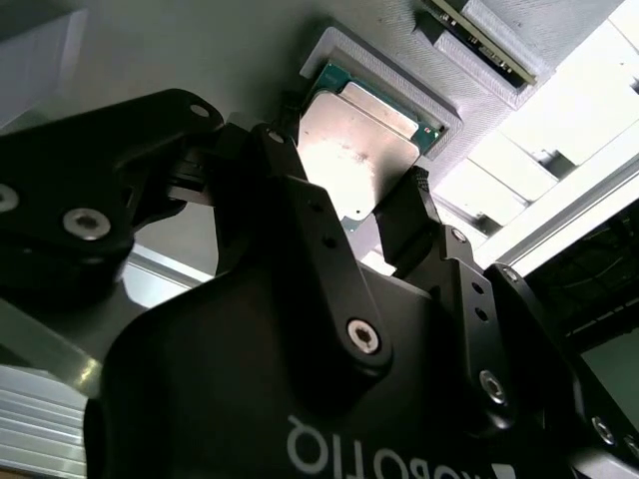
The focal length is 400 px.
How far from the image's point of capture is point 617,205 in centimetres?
18.0

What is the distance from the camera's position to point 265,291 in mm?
78

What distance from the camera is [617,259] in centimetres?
129.5

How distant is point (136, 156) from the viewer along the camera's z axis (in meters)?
0.084

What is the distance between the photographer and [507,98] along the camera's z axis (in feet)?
0.396

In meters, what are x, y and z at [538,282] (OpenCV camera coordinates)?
(0.773, 0.156, 1.373)

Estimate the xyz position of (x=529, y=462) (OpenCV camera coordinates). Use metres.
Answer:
(0.042, 0.045, 0.078)

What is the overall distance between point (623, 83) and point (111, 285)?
18.3 centimetres

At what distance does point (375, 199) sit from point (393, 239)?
2.2 cm

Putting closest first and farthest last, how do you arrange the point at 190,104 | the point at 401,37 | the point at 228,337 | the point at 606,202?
the point at 228,337, the point at 190,104, the point at 401,37, the point at 606,202

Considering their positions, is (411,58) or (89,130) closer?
(89,130)

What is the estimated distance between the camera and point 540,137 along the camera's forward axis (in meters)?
0.163

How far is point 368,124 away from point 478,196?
0.073 meters

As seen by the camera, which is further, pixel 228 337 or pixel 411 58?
pixel 411 58

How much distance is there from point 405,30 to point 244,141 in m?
0.066

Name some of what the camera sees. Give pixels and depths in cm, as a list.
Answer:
- cpu (359, 150): 14.7 cm

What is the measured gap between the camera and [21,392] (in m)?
0.308

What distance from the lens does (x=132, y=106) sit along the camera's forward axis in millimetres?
94
